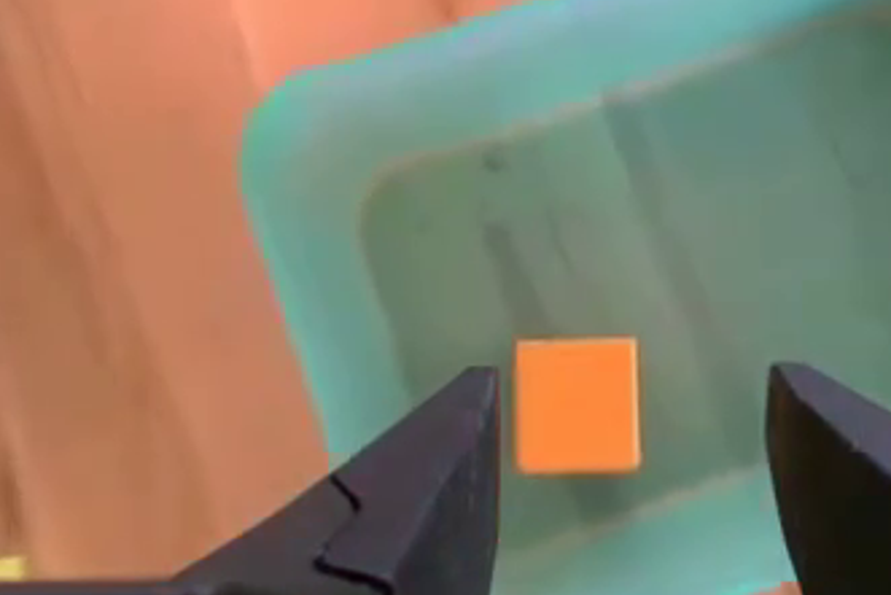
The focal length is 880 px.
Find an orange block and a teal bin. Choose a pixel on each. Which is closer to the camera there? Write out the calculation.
Orange block: pixel (577, 372), depth ~ 20.6 cm
Teal bin: pixel (803, 149), depth ~ 24.8 cm
Depths: 20.6 < 24.8
Answer: orange block
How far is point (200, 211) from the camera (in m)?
0.237
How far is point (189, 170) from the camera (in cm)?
23.8
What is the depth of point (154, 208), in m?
0.237
